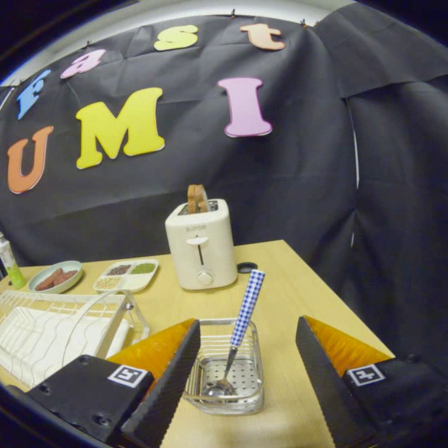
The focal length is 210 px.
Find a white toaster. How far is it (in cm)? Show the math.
Pixel: (199, 231)
Opposite edges: (170, 249), (232, 240)
Apparent span = sqrt((232 - 170)**2 + (249 - 240)**2) = 63 px
Real span ~ 10.9 cm
Distance from the camera = focal length * real span / apparent span = 210 * 10.9 / 63 = 36.3 cm
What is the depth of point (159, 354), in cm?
8.9
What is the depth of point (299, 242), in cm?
75.4
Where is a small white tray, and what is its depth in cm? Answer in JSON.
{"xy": [126, 280], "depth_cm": 41.9}
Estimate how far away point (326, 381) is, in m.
0.07
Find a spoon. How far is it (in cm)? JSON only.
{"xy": [219, 388], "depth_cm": 16.3}
